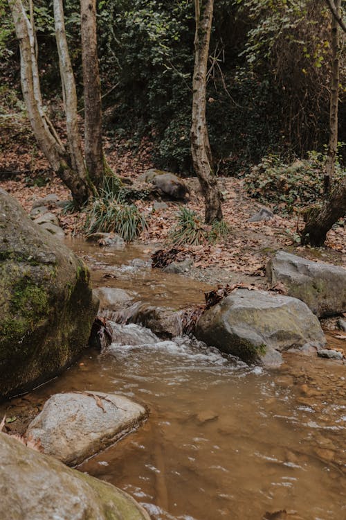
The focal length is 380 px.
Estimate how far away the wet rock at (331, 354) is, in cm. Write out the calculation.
Edge pixels: (317, 352), (343, 355)
Real size ~ 26.6 cm
Apparent size = sqrt((343 - 317)**2 + (355 - 352)**2) = 26 px
Distance from the camera = focal length * real size / apparent size = 380 * 26.6 / 26 = 388.8 cm
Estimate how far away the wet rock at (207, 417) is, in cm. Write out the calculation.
Edge pixels: (196, 419), (217, 413)
Real size ~ 15.9 cm
Apparent size = sqrt((217 - 196)**2 + (419 - 413)**2) = 22 px
Distance from the camera = focal length * real size / apparent size = 380 * 15.9 / 22 = 274.6 cm
